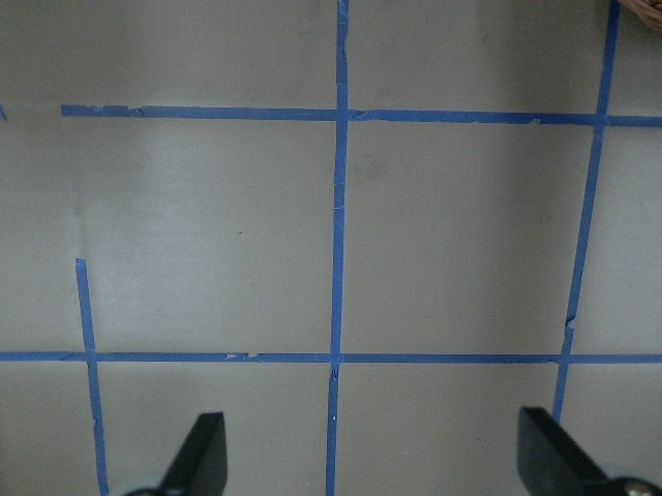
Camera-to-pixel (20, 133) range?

roughly 426 mm

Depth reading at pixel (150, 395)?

roughly 490 mm

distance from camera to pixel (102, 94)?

roughly 419 mm

